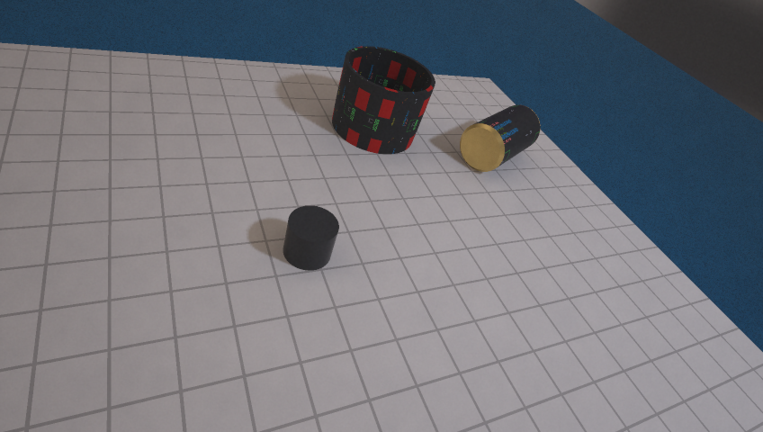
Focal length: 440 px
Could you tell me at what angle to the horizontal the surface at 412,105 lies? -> 90 deg
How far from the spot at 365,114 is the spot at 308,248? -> 217 millimetres
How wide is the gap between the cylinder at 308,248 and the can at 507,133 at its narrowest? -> 260 millimetres
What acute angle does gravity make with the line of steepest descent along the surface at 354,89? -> 0 deg
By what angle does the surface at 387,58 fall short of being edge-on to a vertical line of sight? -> 0 deg
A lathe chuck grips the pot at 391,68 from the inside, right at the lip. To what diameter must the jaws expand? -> 108 millimetres
